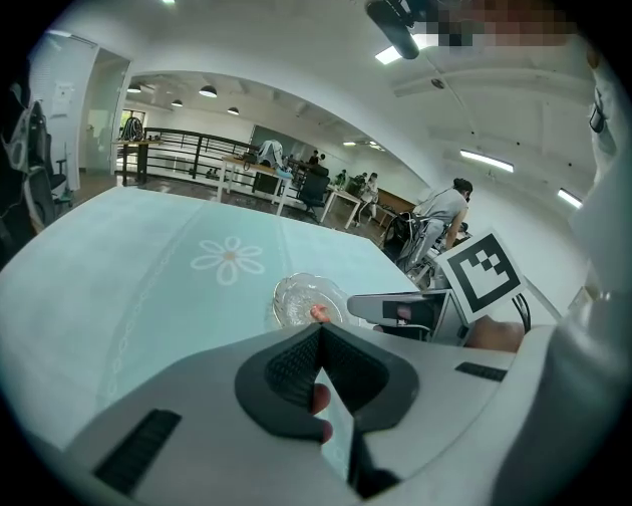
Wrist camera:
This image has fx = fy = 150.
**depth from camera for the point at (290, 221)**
56.8 centimetres

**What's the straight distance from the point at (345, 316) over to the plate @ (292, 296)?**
10.9 centimetres

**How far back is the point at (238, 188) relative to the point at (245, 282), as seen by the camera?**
224.8 centimetres

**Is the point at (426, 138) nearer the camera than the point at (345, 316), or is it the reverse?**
the point at (345, 316)

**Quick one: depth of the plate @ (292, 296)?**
27.3 centimetres

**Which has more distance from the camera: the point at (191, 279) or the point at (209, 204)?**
the point at (209, 204)

